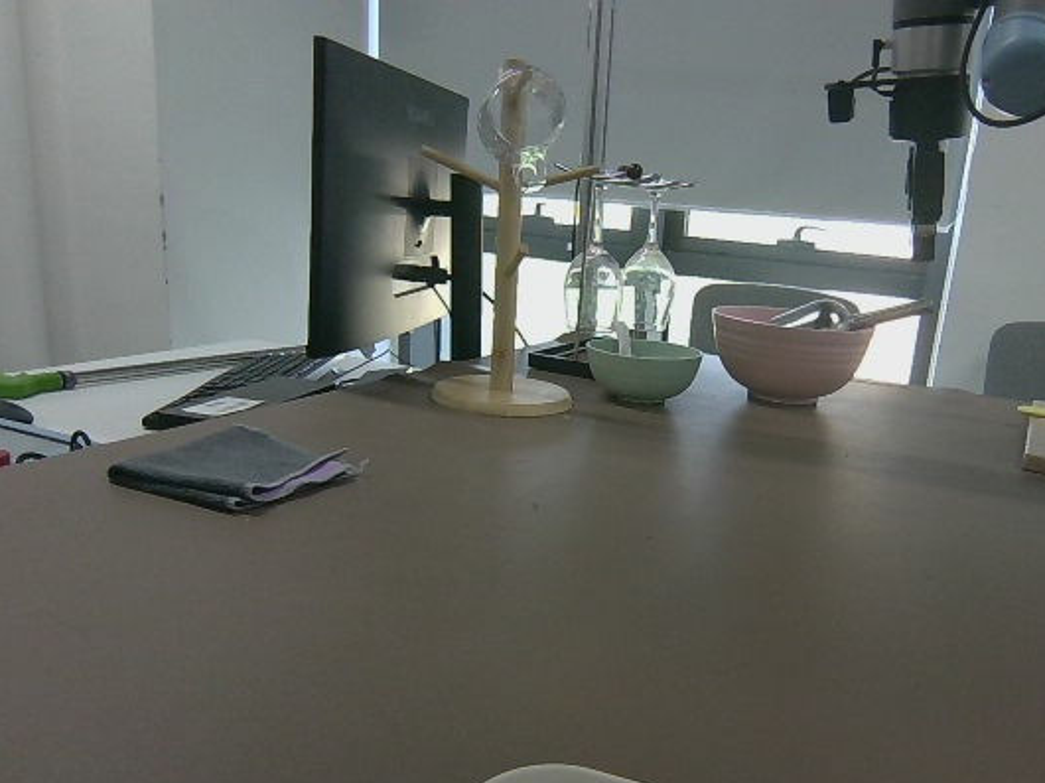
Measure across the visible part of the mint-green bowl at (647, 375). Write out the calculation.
Physical span ≈ 11.7 cm
Opposite edges: (590, 367), (694, 376)
Span in pixels = √((694 - 590)² + (376 - 367)²) = 104 px
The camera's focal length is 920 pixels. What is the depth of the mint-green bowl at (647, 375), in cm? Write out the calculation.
Distance from the camera = focal length × physical span / span in pixels = 920 × 11.7 / 104 = 103.5 cm
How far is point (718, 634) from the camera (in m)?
0.49
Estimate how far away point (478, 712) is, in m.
0.40
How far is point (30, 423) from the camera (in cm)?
107.8
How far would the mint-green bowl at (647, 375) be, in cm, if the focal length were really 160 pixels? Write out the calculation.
Distance from the camera = focal length × physical span / span in pixels = 160 × 11.7 / 104 = 18.0 cm
